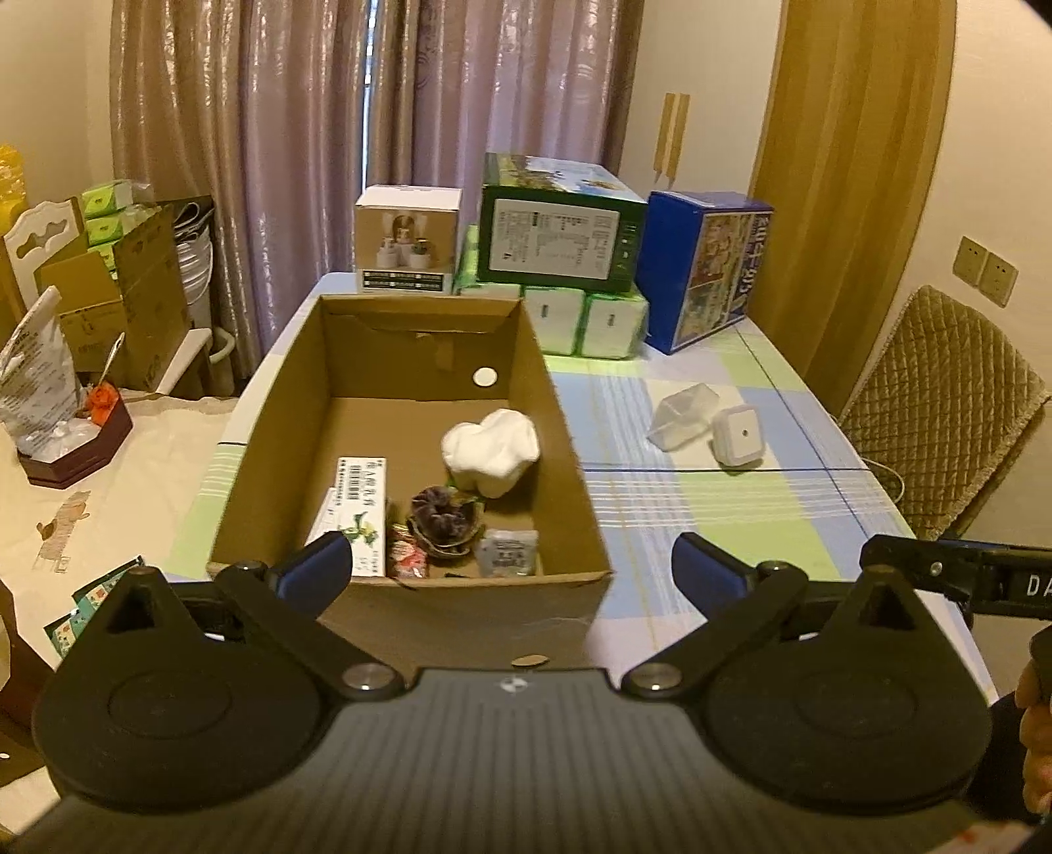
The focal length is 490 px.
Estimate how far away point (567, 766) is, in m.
0.045
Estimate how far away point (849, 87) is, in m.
0.607
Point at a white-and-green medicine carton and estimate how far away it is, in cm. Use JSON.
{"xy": [359, 510], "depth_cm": 34.6}
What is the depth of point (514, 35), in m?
1.150
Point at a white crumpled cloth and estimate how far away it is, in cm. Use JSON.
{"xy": [492, 449], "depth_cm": 41.3}
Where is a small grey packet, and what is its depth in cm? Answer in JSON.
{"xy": [507, 554], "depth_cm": 37.7}
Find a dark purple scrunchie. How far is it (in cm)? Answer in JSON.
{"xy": [442, 523], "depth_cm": 37.6}
